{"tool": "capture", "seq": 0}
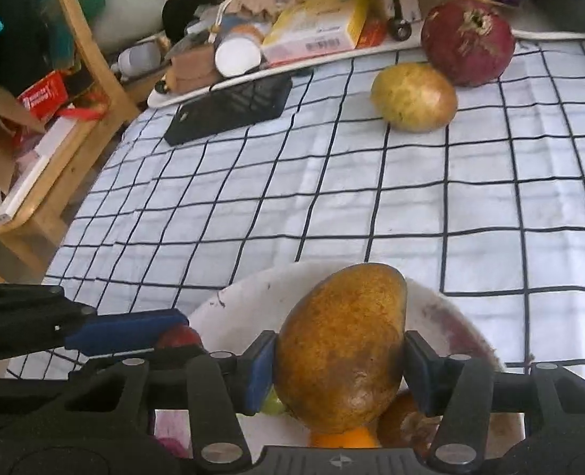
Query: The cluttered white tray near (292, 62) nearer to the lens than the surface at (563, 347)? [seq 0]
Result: no
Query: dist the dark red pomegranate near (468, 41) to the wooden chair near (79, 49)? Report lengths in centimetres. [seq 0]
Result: Around 84.6 centimetres.
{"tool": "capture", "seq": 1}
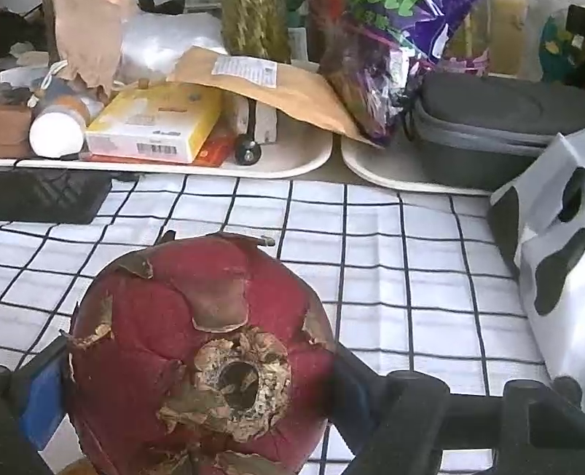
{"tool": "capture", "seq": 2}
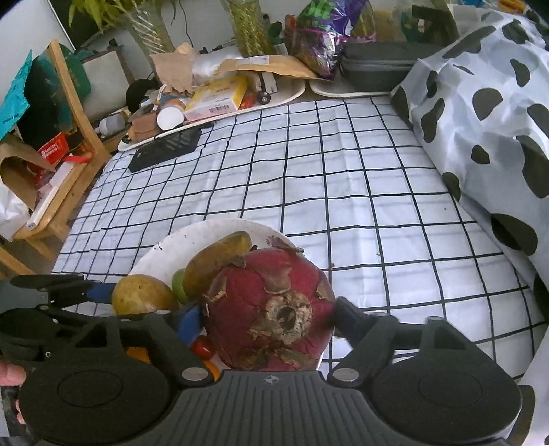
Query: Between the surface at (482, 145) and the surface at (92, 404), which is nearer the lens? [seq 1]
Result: The surface at (92, 404) is the nearer one.
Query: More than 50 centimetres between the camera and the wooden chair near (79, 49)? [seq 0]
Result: yes
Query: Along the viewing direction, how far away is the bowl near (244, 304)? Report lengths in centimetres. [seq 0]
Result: That's 22.2 centimetres.
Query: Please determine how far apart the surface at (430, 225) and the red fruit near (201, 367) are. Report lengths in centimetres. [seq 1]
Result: Roughly 35.0 centimetres in a straight line.
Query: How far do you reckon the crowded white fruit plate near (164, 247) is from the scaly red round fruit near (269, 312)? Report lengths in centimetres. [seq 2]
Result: I get 17.2 centimetres.
